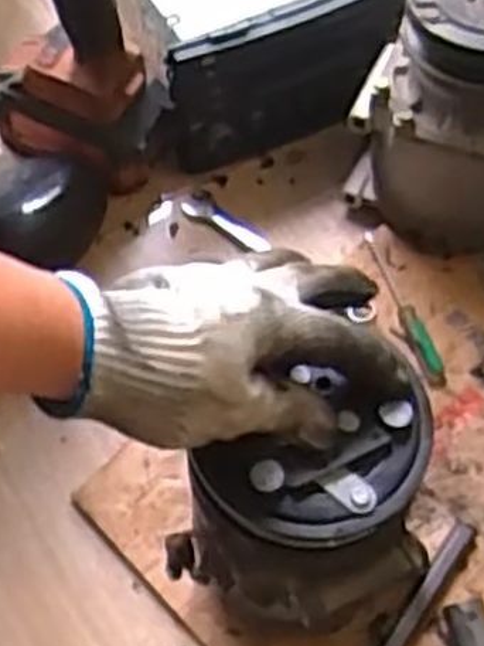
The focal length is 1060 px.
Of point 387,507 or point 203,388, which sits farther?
point 387,507

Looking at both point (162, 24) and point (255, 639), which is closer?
point (255, 639)

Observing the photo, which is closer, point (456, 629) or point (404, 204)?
point (456, 629)

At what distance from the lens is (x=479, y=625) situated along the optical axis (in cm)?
63.6

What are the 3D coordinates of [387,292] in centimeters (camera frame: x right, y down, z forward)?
(10.4, -2.3, 77.4)

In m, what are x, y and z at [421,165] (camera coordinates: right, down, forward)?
(0.121, -0.107, 0.724)

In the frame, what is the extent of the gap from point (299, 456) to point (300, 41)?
0.397 metres

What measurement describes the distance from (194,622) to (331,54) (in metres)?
0.428

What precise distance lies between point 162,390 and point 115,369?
2.3cm

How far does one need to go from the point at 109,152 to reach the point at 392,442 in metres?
0.370

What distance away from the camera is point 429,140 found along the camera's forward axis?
0.705 meters

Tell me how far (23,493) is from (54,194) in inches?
8.80

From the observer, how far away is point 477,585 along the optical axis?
678 millimetres

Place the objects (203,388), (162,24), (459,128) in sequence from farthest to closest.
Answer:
(162,24)
(459,128)
(203,388)

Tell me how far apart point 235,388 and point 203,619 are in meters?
0.259

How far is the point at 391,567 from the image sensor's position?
54.6 centimetres

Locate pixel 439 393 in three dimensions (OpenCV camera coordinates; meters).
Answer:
(0.134, 0.047, 0.744)

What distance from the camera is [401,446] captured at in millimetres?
503

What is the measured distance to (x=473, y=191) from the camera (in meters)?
0.743

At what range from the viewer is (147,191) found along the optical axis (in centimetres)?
82.2

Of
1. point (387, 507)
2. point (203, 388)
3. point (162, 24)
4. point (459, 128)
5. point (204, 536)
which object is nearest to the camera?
point (203, 388)

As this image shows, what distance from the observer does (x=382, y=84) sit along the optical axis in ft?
2.433

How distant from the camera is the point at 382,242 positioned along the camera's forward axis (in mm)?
807
